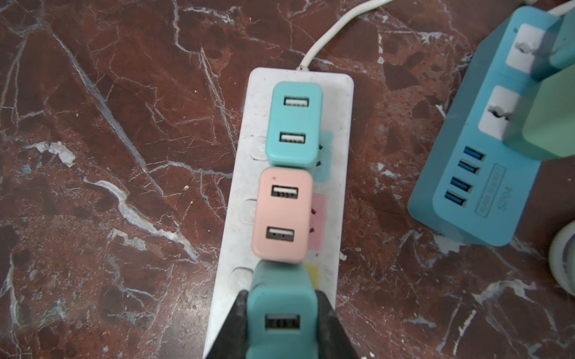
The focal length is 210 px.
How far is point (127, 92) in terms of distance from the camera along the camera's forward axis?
199mm

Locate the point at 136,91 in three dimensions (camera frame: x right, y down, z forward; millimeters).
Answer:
(-144, -79, 198)

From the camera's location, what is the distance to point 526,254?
0.533 ft

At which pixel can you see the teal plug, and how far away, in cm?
(280, 303), 7.7 cm

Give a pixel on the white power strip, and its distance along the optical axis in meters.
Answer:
(341, 118), 0.153 meters

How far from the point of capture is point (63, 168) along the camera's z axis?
7.44 inches

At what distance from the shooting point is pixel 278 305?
0.077 m

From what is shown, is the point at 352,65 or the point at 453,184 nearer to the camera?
the point at 453,184

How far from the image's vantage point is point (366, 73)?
0.191 meters

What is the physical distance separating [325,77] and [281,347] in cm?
15.3

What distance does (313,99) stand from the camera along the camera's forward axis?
107 mm

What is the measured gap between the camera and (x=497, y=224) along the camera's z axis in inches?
5.41

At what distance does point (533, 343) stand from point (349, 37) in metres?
0.255

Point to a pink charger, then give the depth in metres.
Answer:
[282,213], 0.098 metres

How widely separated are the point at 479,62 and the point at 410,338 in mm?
200

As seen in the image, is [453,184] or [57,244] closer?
[453,184]

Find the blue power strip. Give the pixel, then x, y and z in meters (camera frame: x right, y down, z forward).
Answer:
[469,198], at (0.115, 0.011, 0.140)

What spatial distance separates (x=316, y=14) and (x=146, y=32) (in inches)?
6.68

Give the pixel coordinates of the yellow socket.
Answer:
(313, 274)

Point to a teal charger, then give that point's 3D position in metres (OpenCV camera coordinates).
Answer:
[293, 122], at (0.003, -0.026, 0.105)

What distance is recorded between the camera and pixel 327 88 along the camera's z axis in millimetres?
157

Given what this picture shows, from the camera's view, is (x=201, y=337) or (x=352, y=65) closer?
(x=201, y=337)

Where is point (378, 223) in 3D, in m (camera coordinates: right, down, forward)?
(0.070, 0.032, 0.170)
